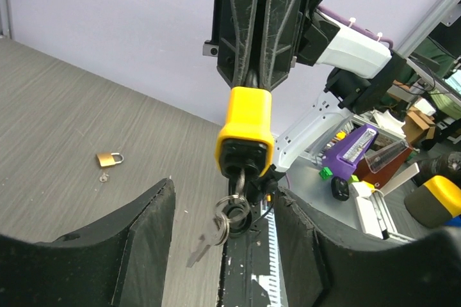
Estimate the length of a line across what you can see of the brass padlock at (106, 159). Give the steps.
True size ~ 5.7 cm
Edges: (98, 161), (123, 156)
Size in pixels = sqrt((123 - 98)**2 + (161 - 156)**2) = 25 px
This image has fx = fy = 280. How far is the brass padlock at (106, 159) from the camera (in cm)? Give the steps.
Distance from the camera = focal length * true size / size in pixels = 280 * 5.7 / 25 = 63.8 cm
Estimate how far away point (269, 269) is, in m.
0.610
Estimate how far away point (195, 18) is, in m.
0.731
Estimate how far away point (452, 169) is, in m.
2.689
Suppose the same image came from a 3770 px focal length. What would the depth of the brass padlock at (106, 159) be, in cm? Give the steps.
Distance from the camera = focal length * true size / size in pixels = 3770 * 5.7 / 25 = 859.6 cm
